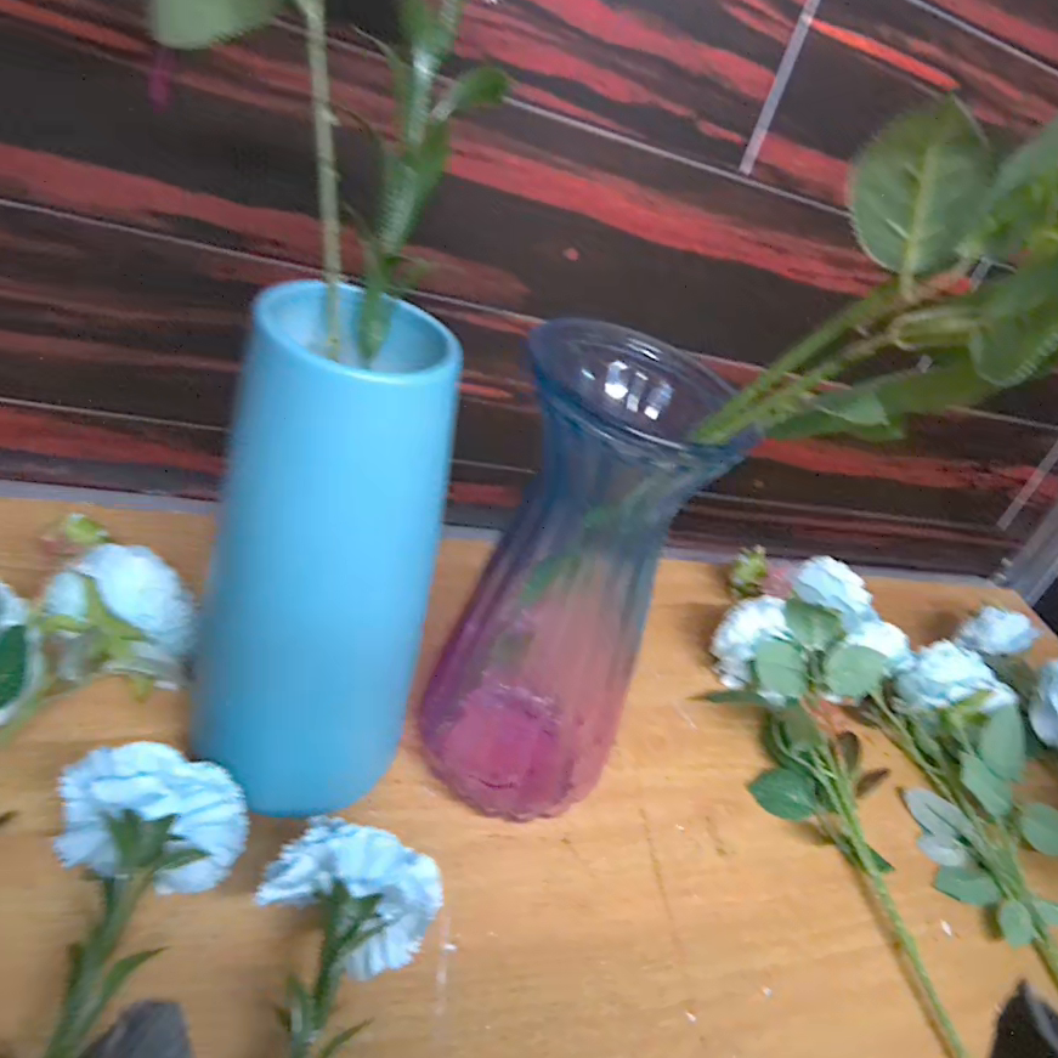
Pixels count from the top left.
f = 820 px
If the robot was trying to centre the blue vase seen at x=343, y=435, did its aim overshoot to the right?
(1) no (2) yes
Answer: 2
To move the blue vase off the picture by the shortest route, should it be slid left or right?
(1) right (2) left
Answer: 2
